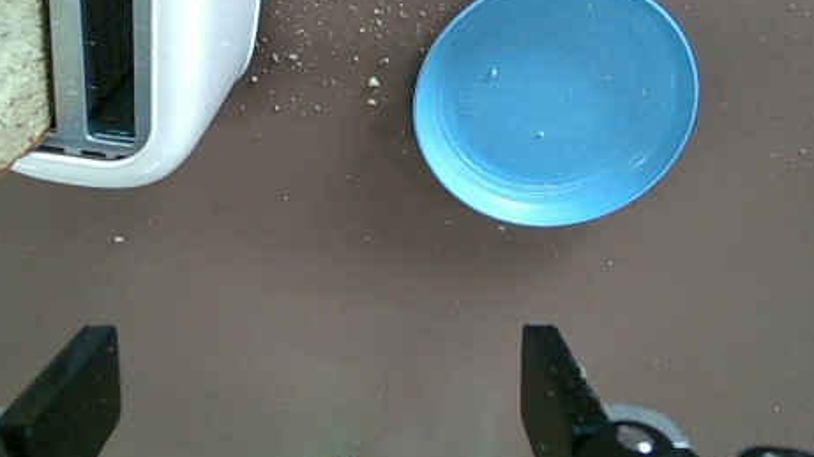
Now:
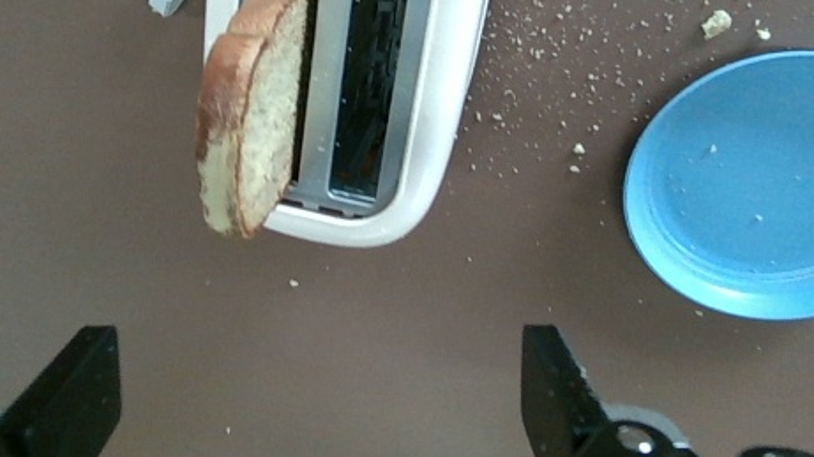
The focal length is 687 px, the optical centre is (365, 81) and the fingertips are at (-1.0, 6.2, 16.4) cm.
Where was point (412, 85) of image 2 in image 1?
[148, 21]
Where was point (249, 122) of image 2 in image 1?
out of view
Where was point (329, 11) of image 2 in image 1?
out of view
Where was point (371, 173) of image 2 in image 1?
[134, 114]
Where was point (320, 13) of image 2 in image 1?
out of view
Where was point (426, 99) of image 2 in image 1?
[163, 34]
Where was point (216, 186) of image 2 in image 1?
out of view
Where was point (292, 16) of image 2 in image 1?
out of view
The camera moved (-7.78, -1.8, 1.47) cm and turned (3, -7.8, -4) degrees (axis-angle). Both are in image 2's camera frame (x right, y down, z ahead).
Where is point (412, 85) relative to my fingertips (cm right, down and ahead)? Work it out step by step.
Match in image 1: (148, 21)
Lens distortion: small
Without the rotation = (148, 21) rotated by (-3, 7.8, 4) degrees = (251, 47)
Shift in x = 251 - 412 = -161 px
Pixels from centre = 251 - 365 = -114 px
Depth = (focal length * move right - pixels from centre * move ahead) / shift = (687 * (-7.78) - (-114) * 1.47) / (-161) = (-5344.86 - (-167.58)) / (-161) = -5177.28 / (-161) = 32.2 cm
Right of the camera = (x - centre x) * depth / focal length = (412 - 365) * 32.2 / 687 = 2.2 cm
Down from the camera = (y - centre y) * depth / focal length = (85 - 81) * 32.2 / 687 = 0.2 cm
Offset = (right, down, depth) - fingertips = (2.2, 0.2, 32.2) - (-1.0, 6.2, 16.4) = (3.2, -6.0, 15.8) cm
Is that point where the fingertips would close? no
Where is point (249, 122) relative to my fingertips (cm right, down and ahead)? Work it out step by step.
Match in image 1: out of view, so can't triangulate
Depth ≈ 27.5 cm
Right of the camera = (x - centre x) * depth / focal length = (249 - 365) * 27.5 / 687 = -4.6 cm
Down from the camera = (y - centre y) * depth / focal length = (122 - 81) * 27.5 / 687 = 1.6 cm
Offset = (right, down, depth) - fingertips = (-4.6, 1.6, 27.5) - (-1.0, 6.2, 16.4) = (-3.6, -4.6, 11.1) cm
Is that point where the fingertips would close? no
